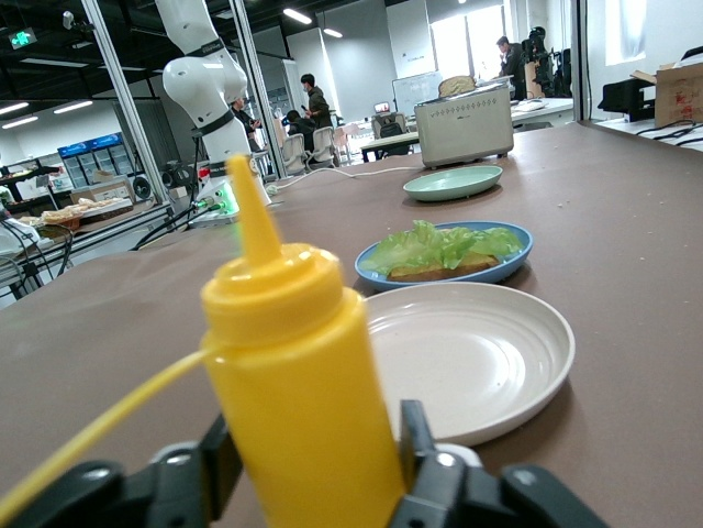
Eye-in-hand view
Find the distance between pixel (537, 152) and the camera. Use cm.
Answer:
111.9
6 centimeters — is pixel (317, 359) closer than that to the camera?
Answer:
No
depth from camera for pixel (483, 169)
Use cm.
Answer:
91.2
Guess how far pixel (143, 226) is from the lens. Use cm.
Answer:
191.9
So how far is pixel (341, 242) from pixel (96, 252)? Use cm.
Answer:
139.2
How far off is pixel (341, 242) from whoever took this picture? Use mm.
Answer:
693
